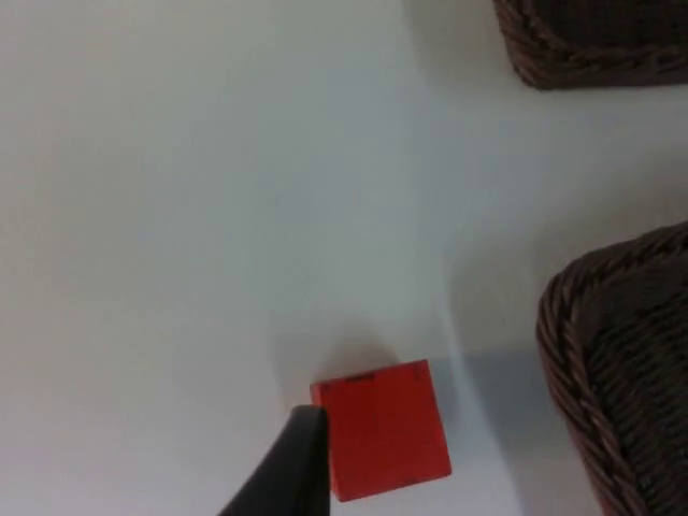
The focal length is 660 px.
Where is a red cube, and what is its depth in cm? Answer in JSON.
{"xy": [388, 443], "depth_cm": 27.3}
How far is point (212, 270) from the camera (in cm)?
32.7
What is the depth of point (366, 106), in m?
0.357
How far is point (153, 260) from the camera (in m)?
0.325
